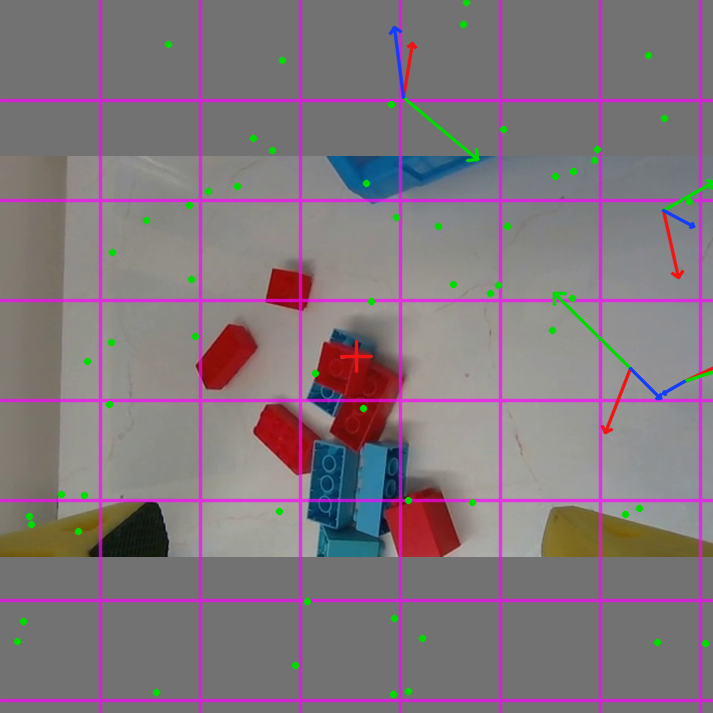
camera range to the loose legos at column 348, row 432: 35.8 centimeters
